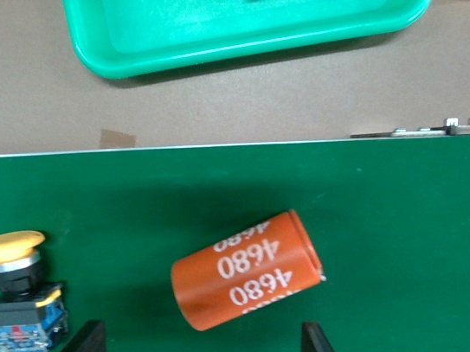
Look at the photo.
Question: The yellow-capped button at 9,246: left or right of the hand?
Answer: left

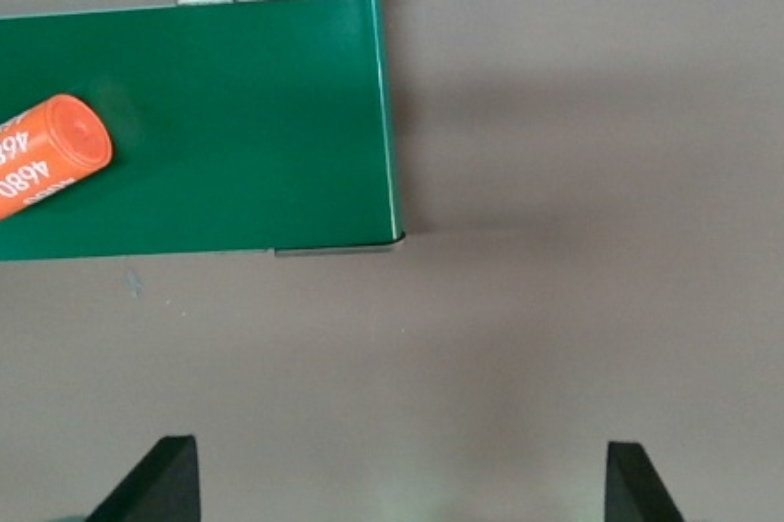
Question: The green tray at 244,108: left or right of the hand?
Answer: left

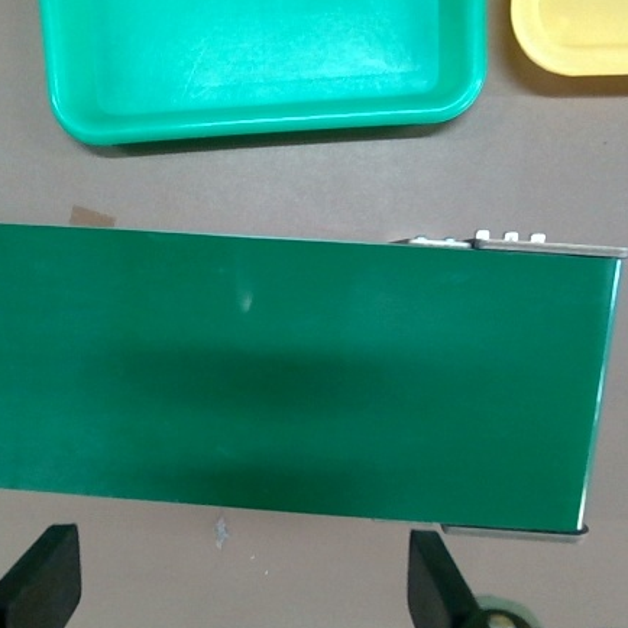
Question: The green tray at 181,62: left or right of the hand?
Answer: left

